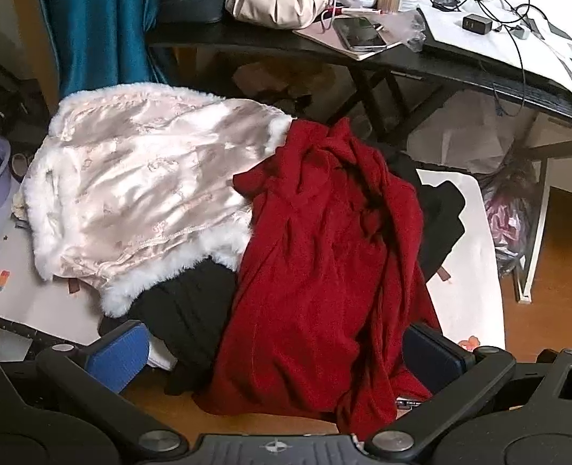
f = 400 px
pixel (27, 225) vs the crumpled dark red garment at (321, 262) nearer ... The crumpled dark red garment at (321, 262).
pixel (317, 292) z-depth ... 51.3 cm.
pixel (309, 333) depth estimate ... 48.4 cm.
pixel (271, 364) z-depth ... 47.6 cm.
sensor-to-pixel (205, 311) distance ... 47.6 cm.
